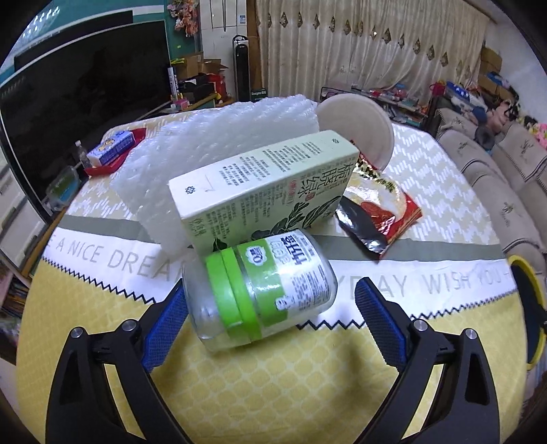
the foil wrapper @ (376, 212) depth estimate:
16 cm
range to pixel (410, 121):
175 cm
additional distance pixel (440, 155) beyond pixel (185, 280):
15 cm
estimated 3D distance, pixel (207, 93) to the foil wrapper @ (376, 212):
204 cm
pixel (123, 227) depth (from camera):
17 cm
